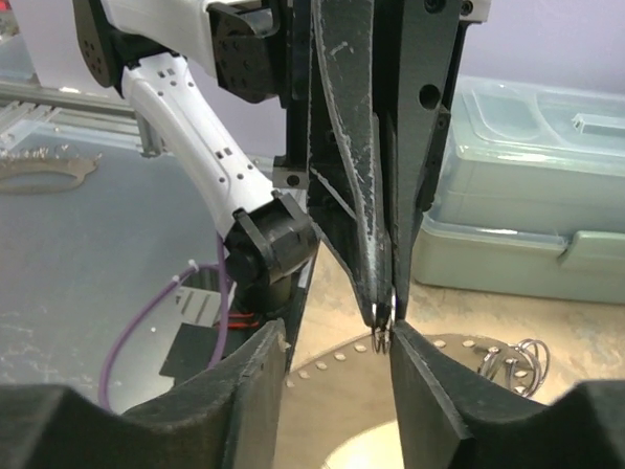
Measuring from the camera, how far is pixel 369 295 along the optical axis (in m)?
0.145

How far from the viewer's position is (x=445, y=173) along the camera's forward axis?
48.0 centimetres

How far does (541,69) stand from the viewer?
588mm

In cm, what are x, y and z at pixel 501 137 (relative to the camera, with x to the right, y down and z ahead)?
(19.8, -10.1, 46.0)

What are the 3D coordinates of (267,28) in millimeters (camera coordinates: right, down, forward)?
(-27, -126, 280)

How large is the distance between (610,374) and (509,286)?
0.489 feet

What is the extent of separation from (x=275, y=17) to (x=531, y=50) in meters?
0.450

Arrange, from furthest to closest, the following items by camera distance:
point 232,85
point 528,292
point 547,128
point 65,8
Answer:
point 65,8
point 528,292
point 547,128
point 232,85

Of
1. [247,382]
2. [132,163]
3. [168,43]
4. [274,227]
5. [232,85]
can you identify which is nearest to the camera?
[247,382]

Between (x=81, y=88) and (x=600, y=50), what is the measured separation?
0.925 m

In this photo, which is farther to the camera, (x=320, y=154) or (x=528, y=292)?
(x=528, y=292)

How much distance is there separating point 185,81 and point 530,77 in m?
0.447

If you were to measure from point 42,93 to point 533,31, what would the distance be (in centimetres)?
91.3

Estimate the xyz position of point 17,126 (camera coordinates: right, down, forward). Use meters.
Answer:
(-0.490, -0.180, 0.785)

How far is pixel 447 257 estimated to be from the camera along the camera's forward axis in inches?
20.96

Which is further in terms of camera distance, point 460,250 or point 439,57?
point 460,250

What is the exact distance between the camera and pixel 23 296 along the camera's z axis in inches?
21.22

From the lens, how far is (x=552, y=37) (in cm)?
56.0

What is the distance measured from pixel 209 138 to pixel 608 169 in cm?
40.8

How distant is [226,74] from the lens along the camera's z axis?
12.40 inches

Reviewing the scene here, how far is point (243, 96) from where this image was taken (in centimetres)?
31.1

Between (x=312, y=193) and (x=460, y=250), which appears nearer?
(x=312, y=193)

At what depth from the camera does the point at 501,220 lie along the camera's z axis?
496mm
